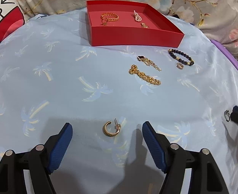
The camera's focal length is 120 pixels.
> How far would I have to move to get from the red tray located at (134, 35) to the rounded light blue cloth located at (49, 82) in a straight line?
7.7 inches
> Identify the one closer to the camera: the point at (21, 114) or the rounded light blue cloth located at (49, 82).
the point at (21, 114)
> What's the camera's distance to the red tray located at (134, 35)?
9.0 inches
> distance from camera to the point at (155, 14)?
13.1 inches
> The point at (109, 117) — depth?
5.4 inches
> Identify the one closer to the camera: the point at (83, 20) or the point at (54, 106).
the point at (54, 106)
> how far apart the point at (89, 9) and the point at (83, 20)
3.1 inches
